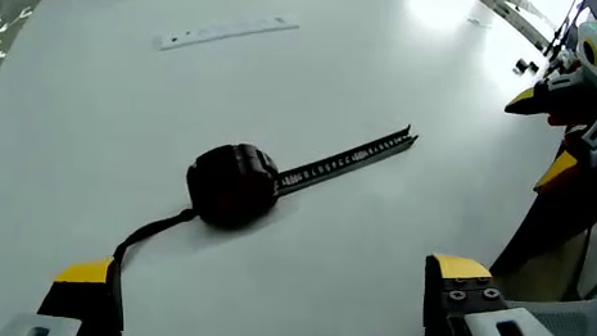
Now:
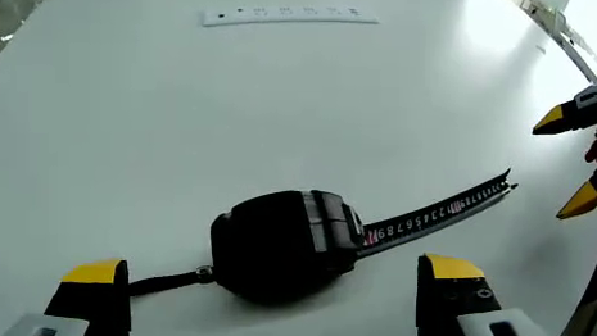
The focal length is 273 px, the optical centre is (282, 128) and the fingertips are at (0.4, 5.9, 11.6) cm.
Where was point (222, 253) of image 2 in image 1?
[197, 193]
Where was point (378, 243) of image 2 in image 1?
[296, 183]
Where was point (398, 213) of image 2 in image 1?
[309, 162]
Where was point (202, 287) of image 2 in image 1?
[186, 224]
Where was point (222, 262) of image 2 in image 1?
[198, 200]
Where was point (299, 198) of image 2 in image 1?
[234, 146]
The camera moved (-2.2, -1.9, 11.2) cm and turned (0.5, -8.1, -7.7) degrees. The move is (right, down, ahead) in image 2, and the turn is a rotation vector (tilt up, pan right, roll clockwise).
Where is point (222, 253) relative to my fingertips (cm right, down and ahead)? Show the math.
In image 1: (197, 193)
Lens distortion: too large to triangulate
Depth ≈ 12.8 cm
Right of the camera ≈ -3.1 cm
Down from the camera ≈ 6.4 cm
Offset = (right, down, depth) - fingertips = (-3.1, 6.4, 12.8) - (0.4, 5.9, 11.6) = (-3.5, 0.5, 1.2) cm
Is that point where the fingertips would close? maybe
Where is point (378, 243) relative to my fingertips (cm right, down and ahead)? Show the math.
In image 1: (296, 183)
Lens distortion: too large to triangulate
Depth ≈ 18.6 cm
Right of the camera ≈ 7.3 cm
Down from the camera ≈ 8.7 cm
Offset = (right, down, depth) - fingertips = (7.3, 8.7, 18.6) - (0.4, 5.9, 11.6) = (6.9, 2.8, 7.0) cm
Is that point where the fingertips would close? no
